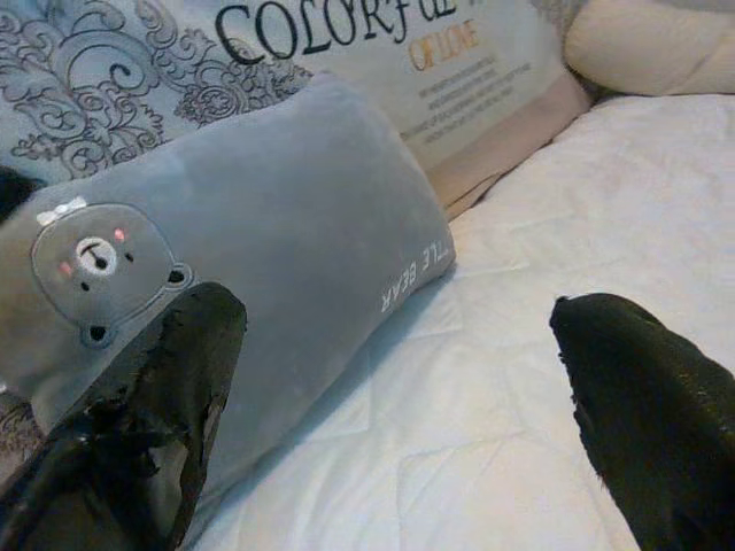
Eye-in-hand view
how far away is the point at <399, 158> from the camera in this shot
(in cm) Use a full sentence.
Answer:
The point at <399, 158> is at a depth of 42.7 centimetres.
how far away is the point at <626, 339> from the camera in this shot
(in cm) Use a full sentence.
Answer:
The point at <626, 339> is at a depth of 7.8 centimetres.
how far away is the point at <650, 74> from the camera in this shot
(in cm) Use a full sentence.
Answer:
The point at <650, 74> is at a depth of 86.1 centimetres.
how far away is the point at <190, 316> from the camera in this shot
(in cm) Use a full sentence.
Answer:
The point at <190, 316> is at a depth of 8.3 centimetres.
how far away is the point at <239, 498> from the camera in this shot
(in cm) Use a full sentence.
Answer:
The point at <239, 498> is at a depth of 31.6 centimetres.
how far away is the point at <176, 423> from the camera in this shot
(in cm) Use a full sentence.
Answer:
The point at <176, 423> is at a depth of 6.5 centimetres.
